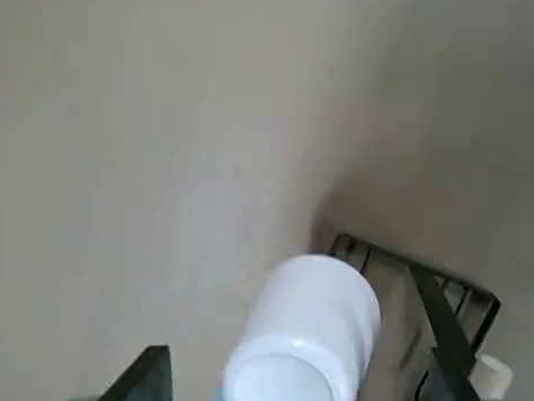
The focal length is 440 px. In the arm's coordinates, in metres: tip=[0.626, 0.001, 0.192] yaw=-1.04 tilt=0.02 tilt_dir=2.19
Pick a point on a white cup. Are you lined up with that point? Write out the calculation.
White cup: pixel (300, 359)
Where the gripper would land: (306, 340)
Offset right in the picture: about -0.002 m
Offset up in the picture: about -0.008 m
Picture right, in the arm's axes = (cos(yaw), sin(yaw)) = (cos(-1.04), sin(-1.04)) = (0.506, -0.862)
Picture up, in the arm's axes = (-sin(yaw), cos(yaw)) = (0.862, 0.506)
Move = offset right * picture right + offset up * picture up = -0.002 * (0.506, -0.862) + (-0.008) * (0.862, 0.506) = (-0.008, -0.002) m
Goal = tip + move = (0.626, 0.001) + (-0.008, -0.002) = (0.618, -0.001) m
Length of the move = sqrt((-0.008)^2 + (-0.002)^2) = 0.008 m
Lined up (within 0.02 m)? 0.008 < 0.02, so yes
